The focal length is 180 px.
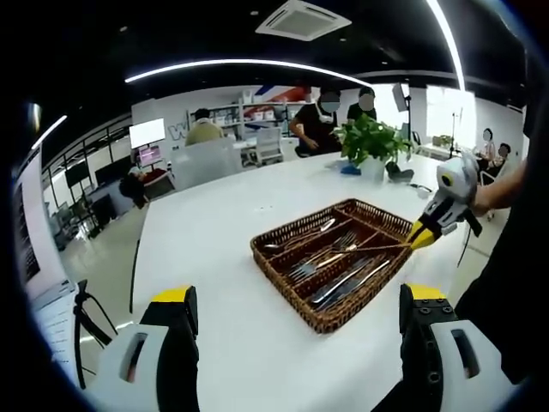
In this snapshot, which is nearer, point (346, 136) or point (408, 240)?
point (408, 240)

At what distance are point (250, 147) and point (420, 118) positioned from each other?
16.011 feet

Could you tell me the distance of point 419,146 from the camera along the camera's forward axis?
267.0 centimetres

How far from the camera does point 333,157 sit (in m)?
1.39

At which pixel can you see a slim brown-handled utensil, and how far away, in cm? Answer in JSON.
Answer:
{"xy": [377, 247], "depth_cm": 38.5}

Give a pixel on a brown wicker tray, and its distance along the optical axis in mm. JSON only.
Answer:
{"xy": [322, 322], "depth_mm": 217}

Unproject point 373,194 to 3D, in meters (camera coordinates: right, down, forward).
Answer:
(0.341, -0.071, 0.693)

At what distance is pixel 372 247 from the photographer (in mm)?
385

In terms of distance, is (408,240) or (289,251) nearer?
(408,240)

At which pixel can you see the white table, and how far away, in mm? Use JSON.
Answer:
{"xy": [215, 240], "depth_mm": 480}

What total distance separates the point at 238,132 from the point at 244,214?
4809 mm

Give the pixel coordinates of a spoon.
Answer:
(300,238)

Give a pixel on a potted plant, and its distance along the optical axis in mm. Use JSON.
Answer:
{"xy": [371, 141], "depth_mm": 731}

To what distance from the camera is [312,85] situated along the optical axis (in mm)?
5121

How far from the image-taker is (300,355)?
0.667 feet

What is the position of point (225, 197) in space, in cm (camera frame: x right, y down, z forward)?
(-29.1, -6.1, 76.6)

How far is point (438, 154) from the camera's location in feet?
7.96

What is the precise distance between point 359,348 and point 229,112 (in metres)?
5.44

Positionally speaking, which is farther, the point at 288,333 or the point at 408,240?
the point at 408,240

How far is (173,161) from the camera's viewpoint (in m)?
0.95

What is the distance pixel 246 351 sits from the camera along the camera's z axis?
20.9cm

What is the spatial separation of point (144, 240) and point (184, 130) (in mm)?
4742
